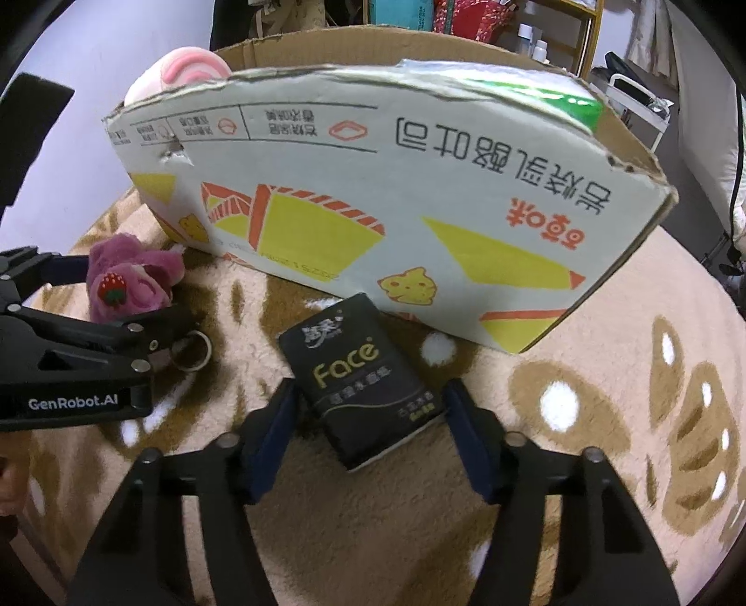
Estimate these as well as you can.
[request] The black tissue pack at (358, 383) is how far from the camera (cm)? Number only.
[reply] 10.5
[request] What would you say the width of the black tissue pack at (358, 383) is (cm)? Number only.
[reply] 4.1
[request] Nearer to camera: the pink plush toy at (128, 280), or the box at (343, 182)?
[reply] box
